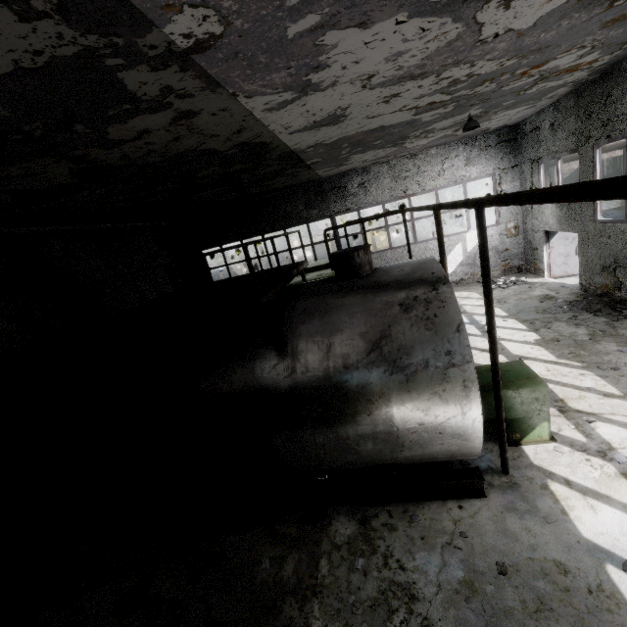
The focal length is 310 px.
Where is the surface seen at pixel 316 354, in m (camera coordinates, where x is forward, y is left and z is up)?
(4.66, -0.05, -0.60)

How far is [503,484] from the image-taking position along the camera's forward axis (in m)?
5.16

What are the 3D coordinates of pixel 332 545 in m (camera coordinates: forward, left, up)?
(4.88, -0.30, -3.61)

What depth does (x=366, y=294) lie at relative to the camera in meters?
4.94

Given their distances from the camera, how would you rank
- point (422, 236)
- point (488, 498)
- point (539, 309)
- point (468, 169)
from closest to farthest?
1. point (488, 498)
2. point (539, 309)
3. point (468, 169)
4. point (422, 236)

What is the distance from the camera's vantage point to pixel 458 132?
12797mm

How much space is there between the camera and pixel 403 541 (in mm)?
4680

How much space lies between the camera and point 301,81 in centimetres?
496

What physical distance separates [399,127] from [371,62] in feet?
17.0

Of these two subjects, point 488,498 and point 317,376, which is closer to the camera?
point 317,376

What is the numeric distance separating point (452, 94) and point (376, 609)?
1003 cm

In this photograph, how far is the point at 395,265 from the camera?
5.47 m

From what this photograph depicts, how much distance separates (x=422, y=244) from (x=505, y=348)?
8.44m

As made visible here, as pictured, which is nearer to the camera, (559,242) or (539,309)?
(539,309)

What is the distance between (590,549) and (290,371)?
4500 mm

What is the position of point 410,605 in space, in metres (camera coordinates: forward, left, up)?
(3.91, -1.22, -3.65)

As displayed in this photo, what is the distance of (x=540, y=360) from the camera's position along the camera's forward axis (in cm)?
828

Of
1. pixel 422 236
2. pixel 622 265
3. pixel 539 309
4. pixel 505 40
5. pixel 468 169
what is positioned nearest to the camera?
pixel 505 40

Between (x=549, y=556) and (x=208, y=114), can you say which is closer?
(x=549, y=556)

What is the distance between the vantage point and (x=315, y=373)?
461cm

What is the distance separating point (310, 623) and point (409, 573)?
4.72ft

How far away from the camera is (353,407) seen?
4508mm

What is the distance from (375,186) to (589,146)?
26.9 ft
